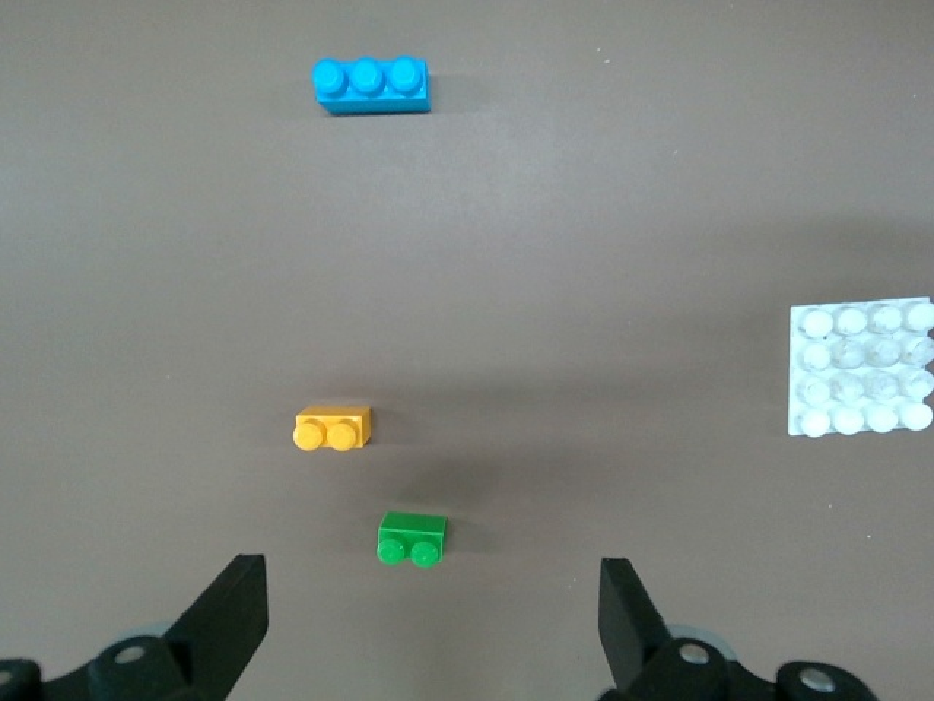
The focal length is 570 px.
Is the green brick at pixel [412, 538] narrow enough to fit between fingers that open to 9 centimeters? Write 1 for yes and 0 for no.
1

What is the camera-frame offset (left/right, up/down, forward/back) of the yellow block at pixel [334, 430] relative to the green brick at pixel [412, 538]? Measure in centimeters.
6.8 left, 10.6 up, 2.4 back

